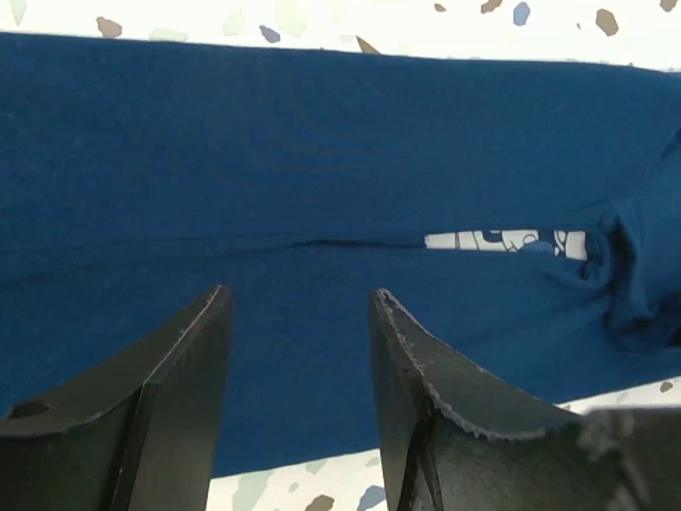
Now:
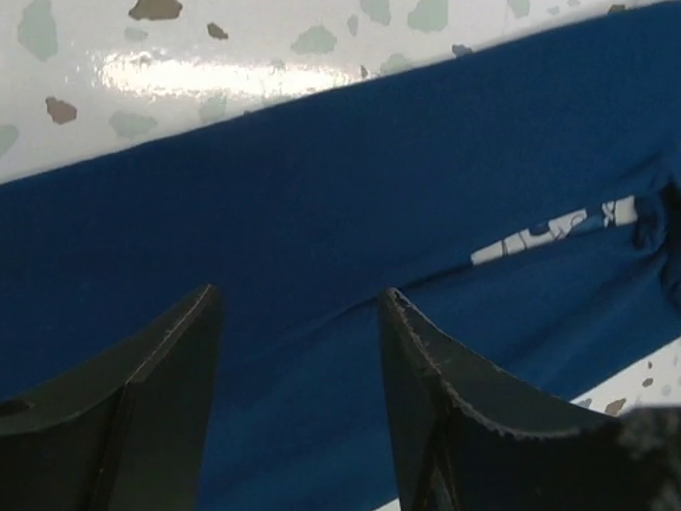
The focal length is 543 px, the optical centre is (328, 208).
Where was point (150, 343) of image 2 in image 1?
on the gripper
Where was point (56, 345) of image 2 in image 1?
[117, 228]
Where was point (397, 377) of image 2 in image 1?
on the gripper
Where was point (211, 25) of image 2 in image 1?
out of view
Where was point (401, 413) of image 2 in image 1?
on the gripper
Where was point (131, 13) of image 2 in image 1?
out of view
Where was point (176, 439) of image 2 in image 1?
on the gripper
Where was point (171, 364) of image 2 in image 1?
on the gripper
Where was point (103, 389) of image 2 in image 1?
on the gripper
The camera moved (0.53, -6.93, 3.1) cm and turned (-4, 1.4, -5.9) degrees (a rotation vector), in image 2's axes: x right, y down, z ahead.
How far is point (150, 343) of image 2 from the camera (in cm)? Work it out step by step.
In image 1: it moves with the camera, so can't triangulate
Estimated depth ~ 9.9 cm
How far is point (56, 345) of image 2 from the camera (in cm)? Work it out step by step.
In image 1: (117, 228)
Lens distortion: small
Without the rotation = (117, 228) rotated by (4, -1.4, 5.9) degrees = (102, 167)
Parallax in y = 167 - 345 = -178 px
Pixels from centre = 167 - 208 = -41 px
Depth = (focal length * move down - pixels from centre * move ahead) / parallax = (543 * (-6.93) - (-41) * 3.1) / (-178) = (-3762.99 - (-127.1)) / (-178) = -3635.89 / (-178) = 20.4 cm
